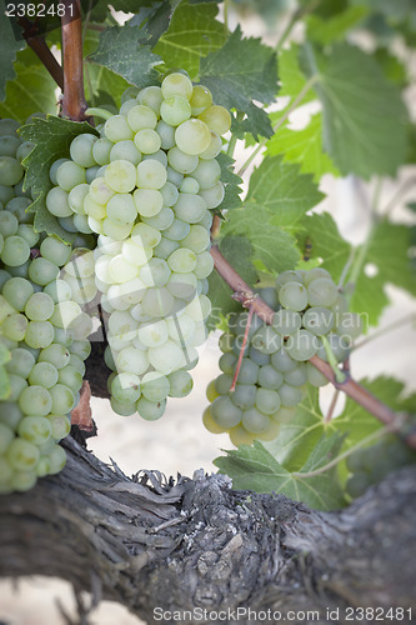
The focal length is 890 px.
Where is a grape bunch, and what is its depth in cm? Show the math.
Position in the image: (149, 233)
Edge pixels: (146, 418), (151, 88)
Apparent size = √((151 − 146)² + (418 − 88)²) = 330 px
Real size ≈ 20.2 cm
Distance from the camera = focal length × real size ÷ apparent size = 890 × 20.2 ÷ 330 = 54.5 cm
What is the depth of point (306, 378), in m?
0.62
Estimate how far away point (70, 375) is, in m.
0.55
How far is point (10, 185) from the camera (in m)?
0.58
